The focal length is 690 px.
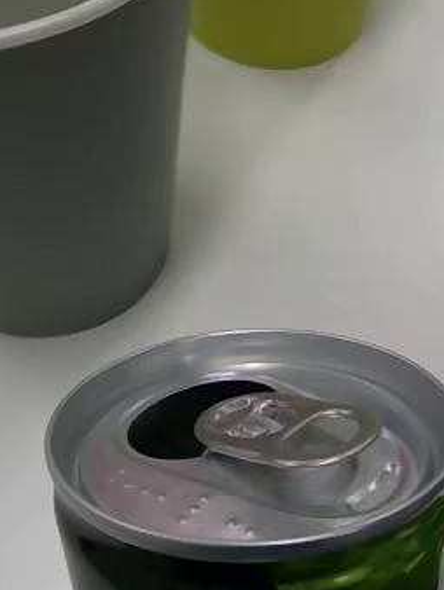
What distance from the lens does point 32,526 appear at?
36.9cm

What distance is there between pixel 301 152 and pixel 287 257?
0.09m

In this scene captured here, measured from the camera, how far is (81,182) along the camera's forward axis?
1.042ft

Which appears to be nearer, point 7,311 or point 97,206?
point 97,206

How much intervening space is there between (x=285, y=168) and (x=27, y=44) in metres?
0.30

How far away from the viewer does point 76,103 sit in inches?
10.70

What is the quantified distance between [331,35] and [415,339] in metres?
0.25

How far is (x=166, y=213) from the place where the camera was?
0.42 m

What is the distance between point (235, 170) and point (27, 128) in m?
0.25

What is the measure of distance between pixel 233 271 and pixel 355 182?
0.392 ft

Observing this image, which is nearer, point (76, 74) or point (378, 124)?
point (76, 74)

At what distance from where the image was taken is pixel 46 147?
286mm

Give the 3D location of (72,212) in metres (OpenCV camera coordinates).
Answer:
(-0.068, -0.037, 0.331)

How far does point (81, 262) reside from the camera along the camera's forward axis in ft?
1.22

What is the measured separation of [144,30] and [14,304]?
18.7cm

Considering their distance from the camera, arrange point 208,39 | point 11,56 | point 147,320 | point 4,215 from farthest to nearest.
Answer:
point 208,39, point 147,320, point 4,215, point 11,56

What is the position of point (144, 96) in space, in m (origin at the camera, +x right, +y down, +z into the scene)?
(-0.031, -0.081, 0.300)

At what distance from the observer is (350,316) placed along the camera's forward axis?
17.63 inches

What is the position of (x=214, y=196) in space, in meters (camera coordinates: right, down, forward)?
(-0.005, -0.067, 0.495)

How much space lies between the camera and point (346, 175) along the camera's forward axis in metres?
0.51

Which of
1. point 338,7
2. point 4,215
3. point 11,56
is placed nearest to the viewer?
point 11,56

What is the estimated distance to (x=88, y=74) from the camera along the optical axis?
261 mm

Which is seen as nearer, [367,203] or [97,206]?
[97,206]
